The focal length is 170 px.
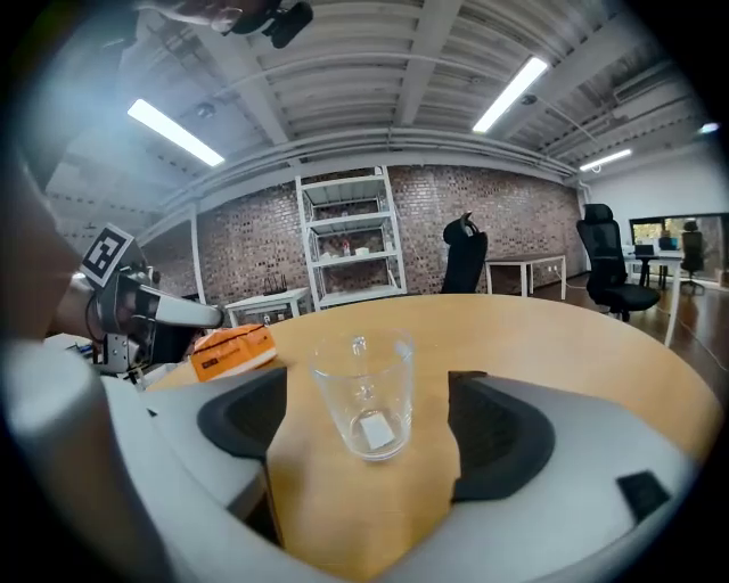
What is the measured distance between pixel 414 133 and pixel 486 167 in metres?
1.62

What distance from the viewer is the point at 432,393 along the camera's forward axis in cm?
19.2

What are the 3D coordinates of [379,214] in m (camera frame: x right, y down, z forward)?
(0.166, -0.780, 1.702)

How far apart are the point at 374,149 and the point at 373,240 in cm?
143.2

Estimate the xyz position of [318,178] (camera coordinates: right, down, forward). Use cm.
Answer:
(-68.6, -168.9, 230.4)

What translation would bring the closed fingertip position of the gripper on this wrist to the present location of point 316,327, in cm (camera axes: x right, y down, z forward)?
(-14.8, 6.9, 43.8)

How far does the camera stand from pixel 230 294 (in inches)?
95.57

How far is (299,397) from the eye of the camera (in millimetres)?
219

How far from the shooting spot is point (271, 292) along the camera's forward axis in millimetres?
1910

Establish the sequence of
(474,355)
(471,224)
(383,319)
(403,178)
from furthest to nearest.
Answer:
(403,178), (471,224), (383,319), (474,355)

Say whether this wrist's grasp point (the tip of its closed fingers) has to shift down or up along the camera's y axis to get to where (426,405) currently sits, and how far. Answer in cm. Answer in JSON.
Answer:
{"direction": "down", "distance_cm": 8.4}

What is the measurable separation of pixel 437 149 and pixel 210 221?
4.01 meters

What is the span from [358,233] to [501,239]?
2.47 m

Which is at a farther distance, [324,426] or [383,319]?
[383,319]

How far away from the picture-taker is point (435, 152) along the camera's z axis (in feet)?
7.33

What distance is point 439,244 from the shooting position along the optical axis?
2422 millimetres

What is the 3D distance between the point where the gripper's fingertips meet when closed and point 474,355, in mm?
240

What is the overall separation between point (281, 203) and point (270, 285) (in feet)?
4.13

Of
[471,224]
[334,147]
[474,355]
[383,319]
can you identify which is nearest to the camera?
[474,355]

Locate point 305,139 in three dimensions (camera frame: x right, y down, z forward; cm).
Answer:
(-70.7, -183.8, 165.7)

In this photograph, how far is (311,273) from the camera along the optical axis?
5.703 feet

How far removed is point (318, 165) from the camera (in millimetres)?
2234

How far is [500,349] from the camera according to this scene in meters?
0.24

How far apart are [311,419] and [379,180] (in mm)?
2047

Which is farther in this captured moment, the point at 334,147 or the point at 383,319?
the point at 334,147

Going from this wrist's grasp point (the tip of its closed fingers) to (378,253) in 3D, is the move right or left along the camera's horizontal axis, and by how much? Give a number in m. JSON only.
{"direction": "right", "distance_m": 0.161}
